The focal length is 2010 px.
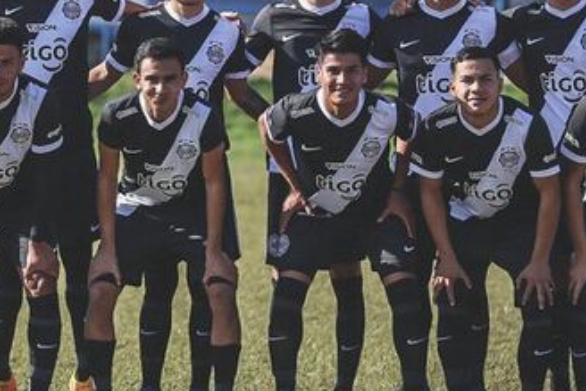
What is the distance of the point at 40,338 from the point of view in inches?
386

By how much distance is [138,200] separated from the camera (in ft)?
32.9

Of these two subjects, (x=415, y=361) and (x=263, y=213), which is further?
(x=263, y=213)

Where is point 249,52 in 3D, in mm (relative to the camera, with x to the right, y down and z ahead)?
(-228, -746, 10457)

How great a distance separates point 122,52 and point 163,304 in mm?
1341

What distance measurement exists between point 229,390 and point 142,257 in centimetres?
79

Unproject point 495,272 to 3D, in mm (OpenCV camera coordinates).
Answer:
(1567, 593, 15578)

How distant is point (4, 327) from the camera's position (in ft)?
33.6

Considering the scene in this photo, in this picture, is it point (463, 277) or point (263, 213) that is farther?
point (263, 213)

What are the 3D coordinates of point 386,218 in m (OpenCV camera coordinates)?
(0.46, 0.11, 9.95)

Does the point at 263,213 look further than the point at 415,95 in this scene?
Yes

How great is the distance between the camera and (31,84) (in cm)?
988

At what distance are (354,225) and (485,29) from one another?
1.24 m

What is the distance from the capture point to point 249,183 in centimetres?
2174

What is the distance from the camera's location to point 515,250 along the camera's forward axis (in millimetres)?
9927

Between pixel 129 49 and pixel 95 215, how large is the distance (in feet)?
2.92

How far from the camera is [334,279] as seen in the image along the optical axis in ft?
33.8

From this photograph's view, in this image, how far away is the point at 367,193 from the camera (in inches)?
395

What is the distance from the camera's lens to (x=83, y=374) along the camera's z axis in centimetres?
1013

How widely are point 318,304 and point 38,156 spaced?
4.61 metres

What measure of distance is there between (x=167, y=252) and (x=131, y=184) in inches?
15.3
